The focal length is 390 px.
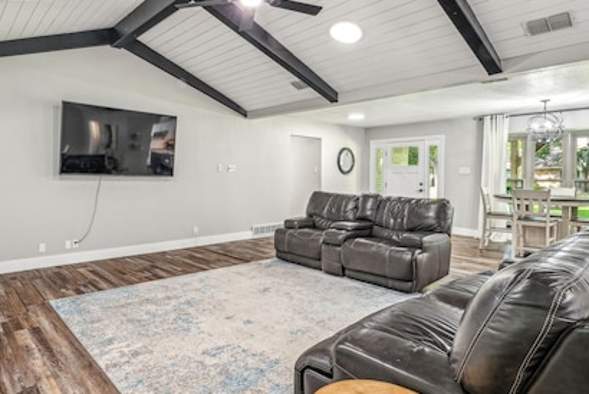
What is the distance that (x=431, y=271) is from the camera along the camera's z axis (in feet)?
14.7

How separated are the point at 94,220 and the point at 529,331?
5.13m

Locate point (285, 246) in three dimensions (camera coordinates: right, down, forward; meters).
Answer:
(-0.17, 0.67, 5.34)

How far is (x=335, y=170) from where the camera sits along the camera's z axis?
917 centimetres

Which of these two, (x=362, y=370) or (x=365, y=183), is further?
(x=365, y=183)

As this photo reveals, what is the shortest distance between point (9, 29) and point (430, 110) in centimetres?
648

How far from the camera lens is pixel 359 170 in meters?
9.88

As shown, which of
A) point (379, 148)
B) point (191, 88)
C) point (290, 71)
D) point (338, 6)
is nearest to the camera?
point (338, 6)

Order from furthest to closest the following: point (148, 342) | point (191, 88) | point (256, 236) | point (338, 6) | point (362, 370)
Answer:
point (256, 236) → point (191, 88) → point (338, 6) → point (148, 342) → point (362, 370)

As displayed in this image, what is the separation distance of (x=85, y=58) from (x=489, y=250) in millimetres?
6768

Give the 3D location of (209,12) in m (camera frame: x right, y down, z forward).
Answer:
(-0.99, -2.09, 4.30)

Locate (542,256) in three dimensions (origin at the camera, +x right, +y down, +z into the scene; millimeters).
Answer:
(908, 222, 1617)

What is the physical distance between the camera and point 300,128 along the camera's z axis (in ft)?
27.2

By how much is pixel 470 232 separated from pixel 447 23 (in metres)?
5.32

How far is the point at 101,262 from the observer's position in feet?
16.3

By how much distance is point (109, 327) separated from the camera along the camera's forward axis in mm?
2947

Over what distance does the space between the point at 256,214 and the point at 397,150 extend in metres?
3.90

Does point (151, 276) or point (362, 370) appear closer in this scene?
point (362, 370)

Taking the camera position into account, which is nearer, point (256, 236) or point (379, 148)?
point (256, 236)

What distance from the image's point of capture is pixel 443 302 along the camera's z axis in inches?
98.0

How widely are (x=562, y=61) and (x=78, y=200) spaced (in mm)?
5615

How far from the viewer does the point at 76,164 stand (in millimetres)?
4699

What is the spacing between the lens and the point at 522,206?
240 inches
